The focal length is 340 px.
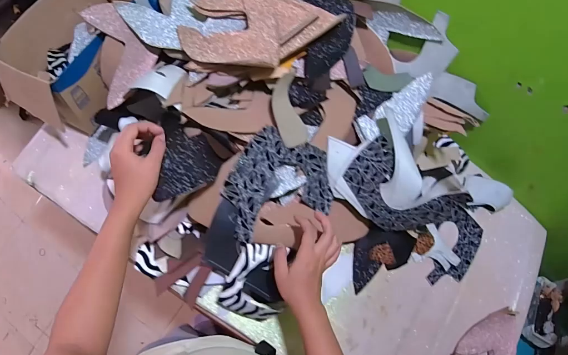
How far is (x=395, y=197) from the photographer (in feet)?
1.796

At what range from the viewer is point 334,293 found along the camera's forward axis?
59.1cm

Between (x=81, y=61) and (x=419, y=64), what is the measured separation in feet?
2.027

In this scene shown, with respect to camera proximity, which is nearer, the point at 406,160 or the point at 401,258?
the point at 406,160

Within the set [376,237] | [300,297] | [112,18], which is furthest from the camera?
[376,237]

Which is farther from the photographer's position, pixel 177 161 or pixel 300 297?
pixel 177 161

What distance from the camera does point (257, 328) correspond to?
1.765 feet

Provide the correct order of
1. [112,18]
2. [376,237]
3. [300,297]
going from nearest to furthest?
[300,297]
[112,18]
[376,237]

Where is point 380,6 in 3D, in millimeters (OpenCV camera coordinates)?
(195, -319, 573)

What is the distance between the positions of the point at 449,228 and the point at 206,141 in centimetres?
52.7

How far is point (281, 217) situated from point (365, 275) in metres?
0.209

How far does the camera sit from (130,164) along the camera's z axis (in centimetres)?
38.8

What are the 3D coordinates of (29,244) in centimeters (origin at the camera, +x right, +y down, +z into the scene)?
(-106.6, 27.7, 113.5)

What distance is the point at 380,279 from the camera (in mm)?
614

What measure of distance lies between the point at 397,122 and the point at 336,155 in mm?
117

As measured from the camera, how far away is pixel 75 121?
1.815 ft

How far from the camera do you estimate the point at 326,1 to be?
0.570m

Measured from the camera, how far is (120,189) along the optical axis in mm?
388

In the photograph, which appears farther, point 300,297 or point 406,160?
point 406,160

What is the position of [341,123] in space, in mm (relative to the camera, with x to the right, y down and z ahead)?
(99, -92, 575)

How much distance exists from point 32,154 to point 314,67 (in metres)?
0.590

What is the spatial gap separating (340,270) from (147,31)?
57.5 centimetres

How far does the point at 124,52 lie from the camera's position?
0.543 meters
